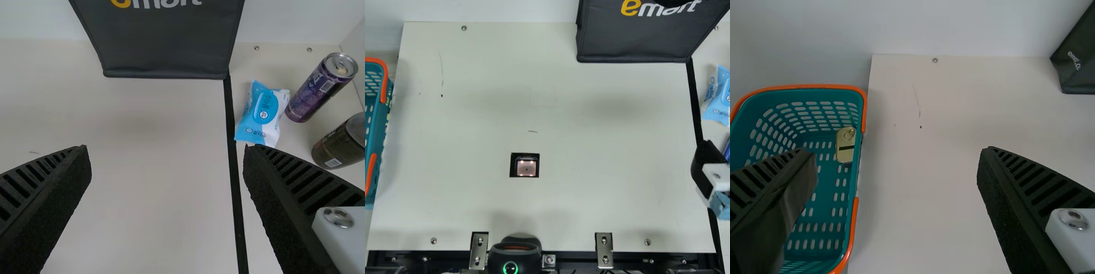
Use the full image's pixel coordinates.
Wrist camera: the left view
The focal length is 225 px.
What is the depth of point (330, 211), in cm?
6.3
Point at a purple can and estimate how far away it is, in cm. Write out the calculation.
Pixel: (315, 90)
Edges: (309, 76), (330, 97)
Span in the image = sqrt((330 - 309)**2 + (97 - 76)**2) = 30 px
True span ~ 5.4 cm
Depth = focal length * true span / span in the image = 225 * 5.4 / 30 = 40.5 cm
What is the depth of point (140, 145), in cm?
47.3
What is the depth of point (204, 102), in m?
0.520
